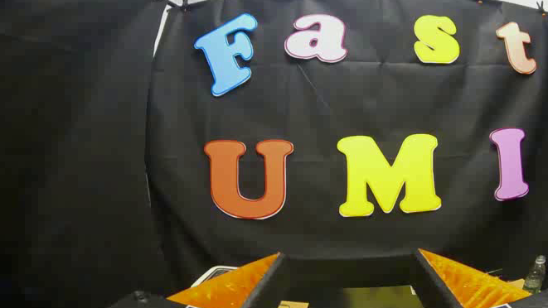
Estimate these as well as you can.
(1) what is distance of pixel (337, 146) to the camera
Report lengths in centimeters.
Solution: Approximately 77.1 centimeters
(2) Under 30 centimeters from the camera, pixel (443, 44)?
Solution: No
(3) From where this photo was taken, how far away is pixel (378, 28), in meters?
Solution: Approximately 0.765 meters
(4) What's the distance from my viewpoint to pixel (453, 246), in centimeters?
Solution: Approximately 64.7 centimeters
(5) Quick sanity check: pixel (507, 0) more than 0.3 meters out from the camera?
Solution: Yes
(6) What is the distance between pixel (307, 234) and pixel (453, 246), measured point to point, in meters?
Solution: Approximately 0.469 meters
